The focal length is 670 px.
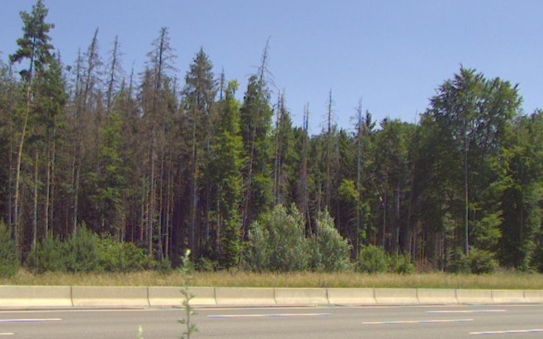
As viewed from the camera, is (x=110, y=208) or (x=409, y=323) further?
(x=110, y=208)

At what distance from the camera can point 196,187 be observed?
230 feet

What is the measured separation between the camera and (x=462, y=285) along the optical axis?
138 feet

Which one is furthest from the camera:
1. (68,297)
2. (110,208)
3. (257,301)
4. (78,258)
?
(110,208)

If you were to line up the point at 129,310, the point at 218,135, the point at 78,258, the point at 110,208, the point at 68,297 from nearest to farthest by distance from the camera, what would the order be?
the point at 129,310, the point at 68,297, the point at 78,258, the point at 110,208, the point at 218,135

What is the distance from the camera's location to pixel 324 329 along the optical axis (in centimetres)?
1736

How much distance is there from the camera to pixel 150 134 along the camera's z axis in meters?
64.2

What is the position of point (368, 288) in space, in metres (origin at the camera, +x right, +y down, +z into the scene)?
(4.97, 6.04, 36.57)

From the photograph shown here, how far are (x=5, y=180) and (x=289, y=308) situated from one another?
4338 centimetres

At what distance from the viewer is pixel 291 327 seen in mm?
17530

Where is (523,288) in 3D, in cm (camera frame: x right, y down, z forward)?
(1577, 749, 4651)

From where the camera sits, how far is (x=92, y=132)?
222ft

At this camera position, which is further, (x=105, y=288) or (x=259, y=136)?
(x=259, y=136)

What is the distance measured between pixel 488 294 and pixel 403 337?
29322 millimetres

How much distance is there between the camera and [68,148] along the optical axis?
248 feet

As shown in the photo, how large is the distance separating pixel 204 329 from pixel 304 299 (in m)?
17.4

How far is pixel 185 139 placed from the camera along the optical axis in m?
74.9

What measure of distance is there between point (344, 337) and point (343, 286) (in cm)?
2003

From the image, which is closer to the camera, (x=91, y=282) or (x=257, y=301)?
(x=91, y=282)

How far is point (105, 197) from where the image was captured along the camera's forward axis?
61.5m

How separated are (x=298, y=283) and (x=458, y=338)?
21586mm

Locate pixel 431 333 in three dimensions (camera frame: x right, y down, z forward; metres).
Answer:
(3.85, 3.91, 17.22)

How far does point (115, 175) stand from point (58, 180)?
652 inches
